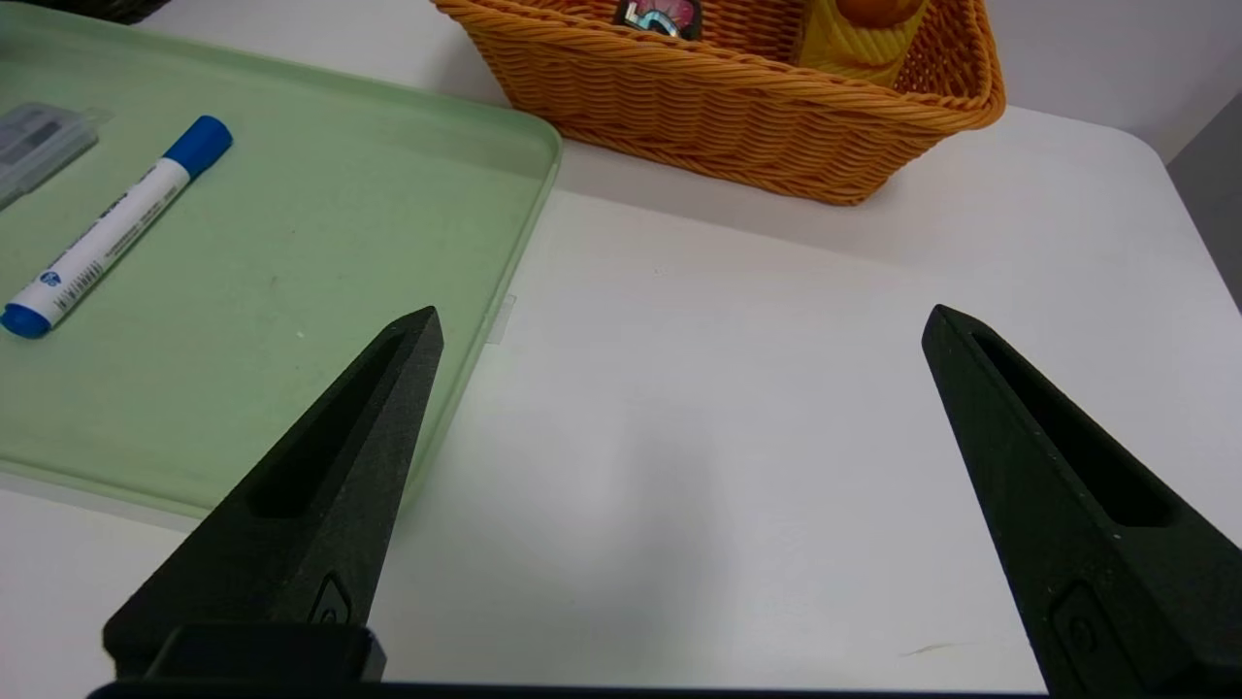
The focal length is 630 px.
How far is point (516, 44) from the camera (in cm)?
31.6
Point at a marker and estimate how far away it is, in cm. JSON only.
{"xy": [36, 309], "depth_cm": 25.5}
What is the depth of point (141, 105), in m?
0.357
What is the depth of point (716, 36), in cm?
44.7
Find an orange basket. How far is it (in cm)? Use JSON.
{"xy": [701, 105], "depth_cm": 32.6}
